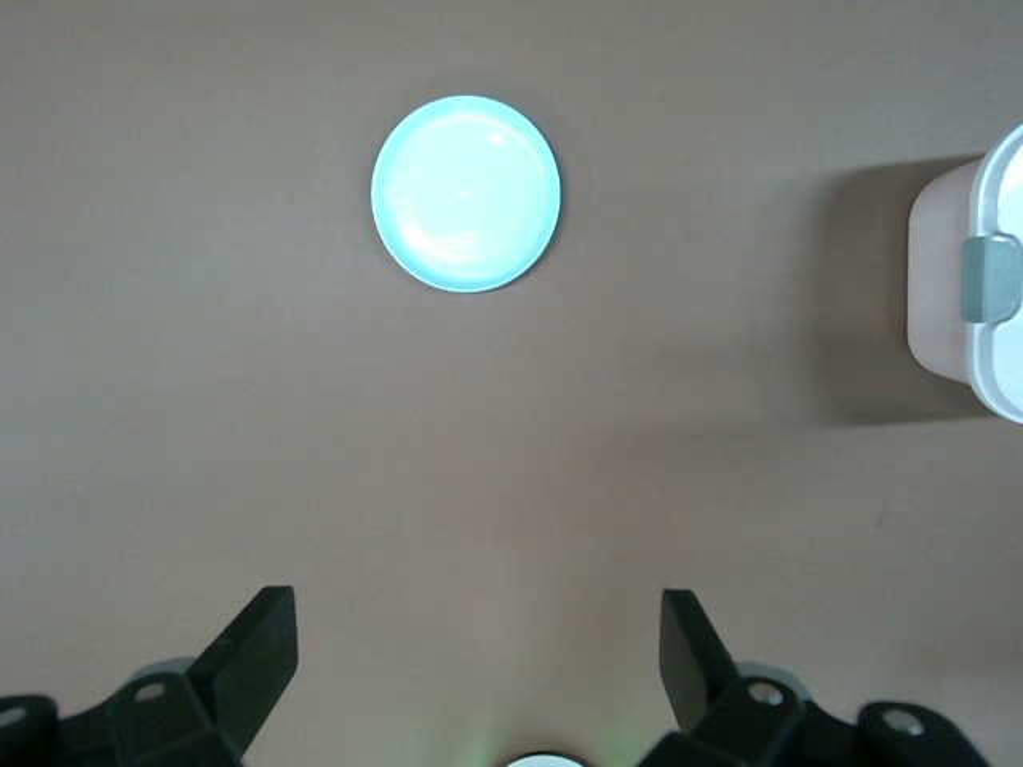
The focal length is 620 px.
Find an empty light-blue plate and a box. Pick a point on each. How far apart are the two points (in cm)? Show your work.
Empty light-blue plate: at (465, 195), depth: about 61.3 cm
Box: at (977, 274), depth: about 46.6 cm
Offset across the image: about 41.3 cm
Depth offset = 61.3 - 46.6 = 14.7 cm
Total distance = sqrt(offset across the image^2 + depth offset^2) = sqrt(41.3^2 + 14.7^2) = 43.8 cm
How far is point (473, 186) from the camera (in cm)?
61.0
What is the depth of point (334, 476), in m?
0.67
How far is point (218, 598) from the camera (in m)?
0.70
